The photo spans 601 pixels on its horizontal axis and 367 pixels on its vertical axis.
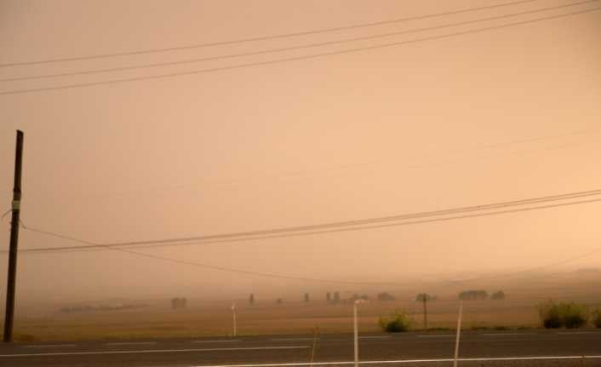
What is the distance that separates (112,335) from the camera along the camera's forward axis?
34.6 meters

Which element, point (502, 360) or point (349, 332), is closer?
point (502, 360)

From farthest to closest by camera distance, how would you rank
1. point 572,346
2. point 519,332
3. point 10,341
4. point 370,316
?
point 370,316, point 10,341, point 519,332, point 572,346

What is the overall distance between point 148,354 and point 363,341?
6.83 m

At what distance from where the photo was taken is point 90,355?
1808 centimetres

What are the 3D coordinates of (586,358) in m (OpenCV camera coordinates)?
(7.08, 4.33, 14.94)

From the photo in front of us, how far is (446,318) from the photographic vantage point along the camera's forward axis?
43.3 metres

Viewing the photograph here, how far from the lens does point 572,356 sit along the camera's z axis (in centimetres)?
1541

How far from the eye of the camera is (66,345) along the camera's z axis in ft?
71.2

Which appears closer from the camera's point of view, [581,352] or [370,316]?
[581,352]

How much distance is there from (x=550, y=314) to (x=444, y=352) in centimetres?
1252

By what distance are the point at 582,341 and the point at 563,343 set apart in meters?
0.84

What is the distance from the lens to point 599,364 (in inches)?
551

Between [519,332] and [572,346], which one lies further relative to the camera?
[519,332]

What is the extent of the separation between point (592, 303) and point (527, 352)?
18.9 metres

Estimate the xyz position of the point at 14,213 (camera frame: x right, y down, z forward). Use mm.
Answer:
(-13547, 1409, 28500)

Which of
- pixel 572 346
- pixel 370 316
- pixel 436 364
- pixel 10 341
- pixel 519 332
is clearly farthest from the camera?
pixel 370 316

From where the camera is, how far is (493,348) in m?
17.1

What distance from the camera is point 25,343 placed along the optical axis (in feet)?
77.0

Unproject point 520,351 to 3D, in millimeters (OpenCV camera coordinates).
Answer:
(6042, 4605, 16547)

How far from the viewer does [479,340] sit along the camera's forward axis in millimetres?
19359

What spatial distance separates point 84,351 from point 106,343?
2.52 meters

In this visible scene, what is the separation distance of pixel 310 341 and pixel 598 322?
13.2 metres
